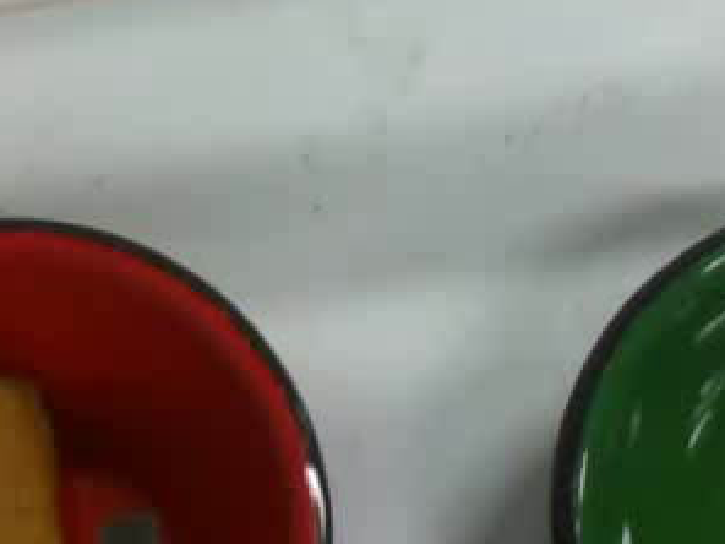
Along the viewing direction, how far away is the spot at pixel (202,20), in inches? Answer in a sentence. The estimated depth of the spot at pixel (202,20) from the camera is 16.9 inches.
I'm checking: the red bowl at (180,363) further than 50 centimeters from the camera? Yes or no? No.
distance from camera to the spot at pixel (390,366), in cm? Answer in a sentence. The spot at pixel (390,366) lies at roughly 38.9 centimeters from the camera.
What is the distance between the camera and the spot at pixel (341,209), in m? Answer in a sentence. From where the picture was taken, the spot at pixel (341,209) is about 0.407 meters away.
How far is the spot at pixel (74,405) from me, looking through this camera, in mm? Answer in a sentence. The camera sees the spot at pixel (74,405) at a depth of 367 millimeters.
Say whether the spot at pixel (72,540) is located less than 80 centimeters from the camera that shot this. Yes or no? Yes.
